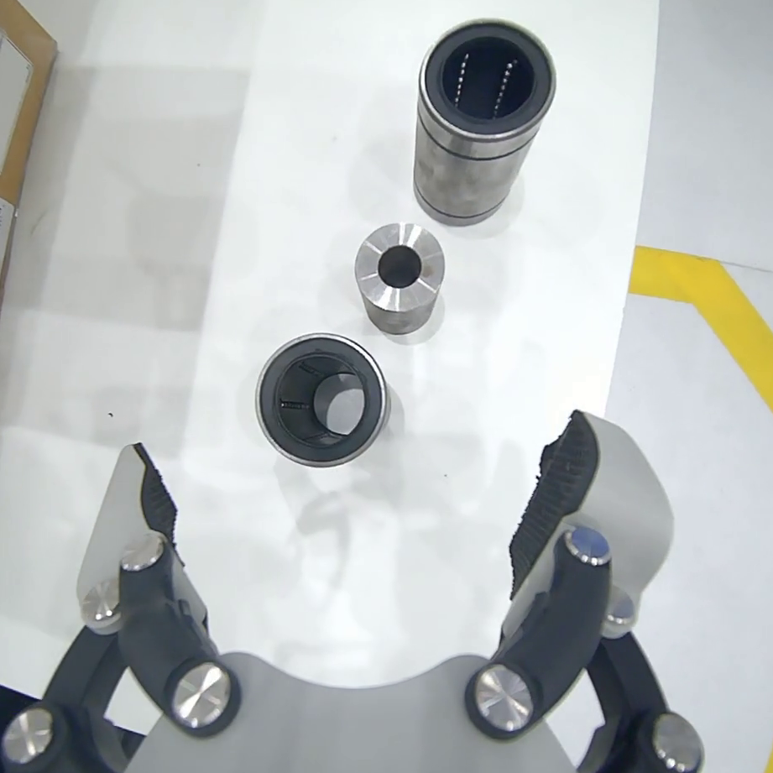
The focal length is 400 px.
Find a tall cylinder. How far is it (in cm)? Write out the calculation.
Location: (479, 138)
Endpoints: (418, 93), (529, 146)
Size in pixels = √((529 − 418)² + (146 − 93)²) = 123 px
True size ≈ 4.7 cm
Depth = focal length × true size / size in pixels = 400 × 4.7 / 123 = 15.3 cm
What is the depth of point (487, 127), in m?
0.14
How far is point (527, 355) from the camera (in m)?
0.21
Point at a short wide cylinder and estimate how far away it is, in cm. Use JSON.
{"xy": [324, 399], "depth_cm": 21.8}
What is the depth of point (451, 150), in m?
0.15
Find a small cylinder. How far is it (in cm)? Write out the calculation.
Location: (399, 279)
Endpoints: (356, 278), (442, 278)
Size in pixels = 442 − 356 = 86 px
True size ≈ 3.6 cm
Depth = focal length × true size / size in pixels = 400 × 3.6 / 86 = 16.7 cm
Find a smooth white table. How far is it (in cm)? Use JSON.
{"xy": [124, 346], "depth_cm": 23.4}
